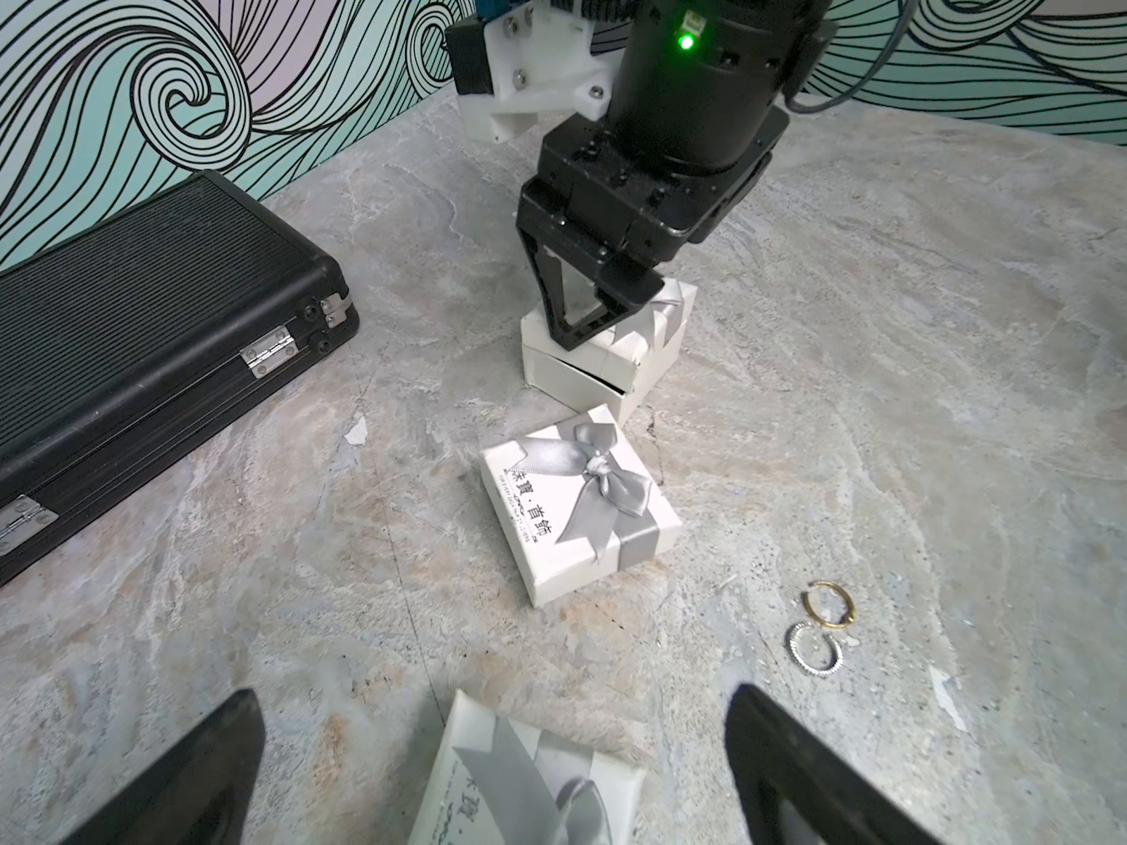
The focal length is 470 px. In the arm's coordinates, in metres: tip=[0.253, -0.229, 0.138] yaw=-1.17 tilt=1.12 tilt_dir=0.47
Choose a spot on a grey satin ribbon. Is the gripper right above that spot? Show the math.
Grey satin ribbon: pixel (530, 785)
Going straight down, the gripper lands at: (530, 750)
Gap right in the picture ≈ 0.000 m
Gap up in the picture ≈ -0.010 m
Picture right, in the arm's axes = (cos(yaw), sin(yaw)) = (cos(-1.17), sin(-1.17)) = (0.390, -0.921)
Picture up, in the arm's axes = (-sin(yaw), cos(yaw)) = (0.921, 0.390)
Move = gap right · picture right + gap up · picture up = 0.000 · (0.390, -0.921) + (-0.010) · (0.921, 0.390) = (-0.009, -0.004) m
Target = tip + move = (0.253, -0.229) + (-0.009, -0.004) = (0.244, -0.233) m
Distance to move = √((-0.009)² + (-0.004)²) = 0.010 m
Lined up (within 0.02 m)? 0.010 < 0.02, so yes
